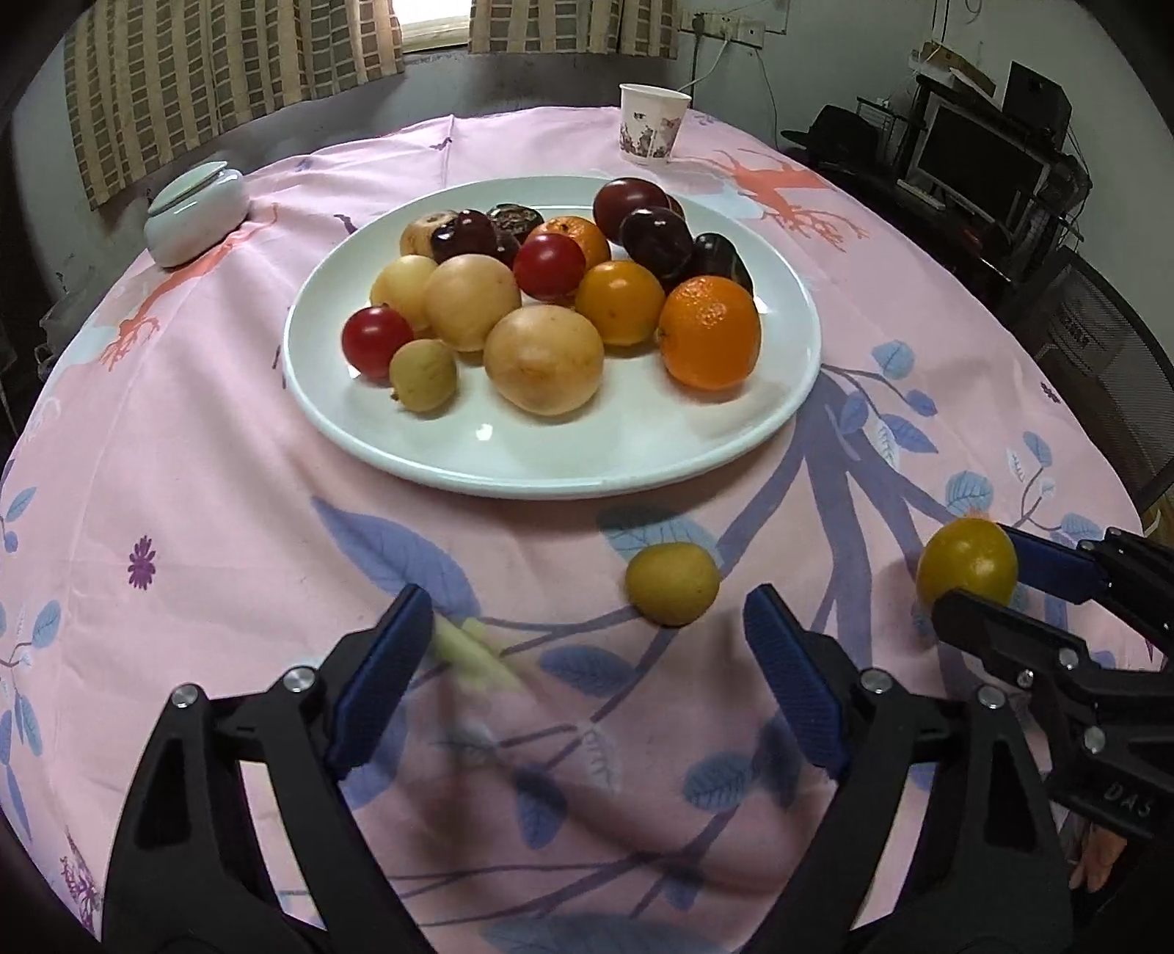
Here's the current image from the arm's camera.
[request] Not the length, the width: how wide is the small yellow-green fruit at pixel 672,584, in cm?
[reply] 2.7 centimetres
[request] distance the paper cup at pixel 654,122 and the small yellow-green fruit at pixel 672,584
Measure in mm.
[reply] Roughly 429 millimetres in a straight line.
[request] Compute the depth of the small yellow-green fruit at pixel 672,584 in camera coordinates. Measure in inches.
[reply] Its depth is about 4.9 inches.
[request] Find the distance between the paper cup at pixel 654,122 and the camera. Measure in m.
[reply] I'd estimate 0.342 metres.
